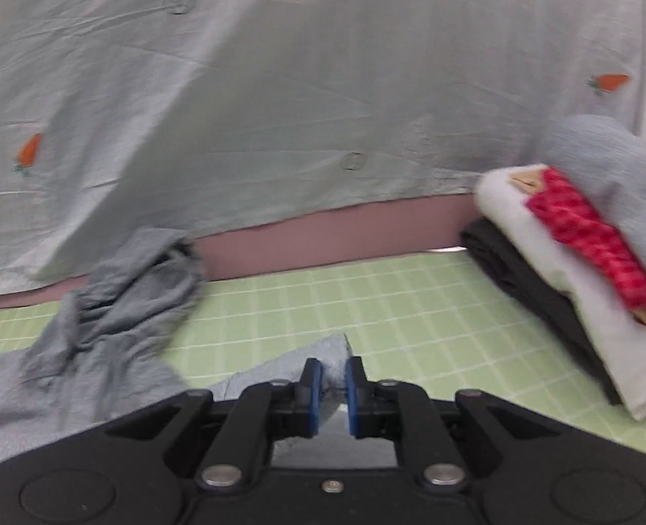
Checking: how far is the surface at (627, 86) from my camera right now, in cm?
About 43.9 centimeters.
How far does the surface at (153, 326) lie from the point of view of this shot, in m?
Roughly 0.327 meters.
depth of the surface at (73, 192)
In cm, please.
Around 43.5 centimeters.
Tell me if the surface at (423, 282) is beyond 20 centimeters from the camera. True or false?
True
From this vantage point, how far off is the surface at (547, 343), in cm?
The camera is 29.7 centimeters from the surface at (547, 343).
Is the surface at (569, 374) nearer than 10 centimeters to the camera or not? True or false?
False
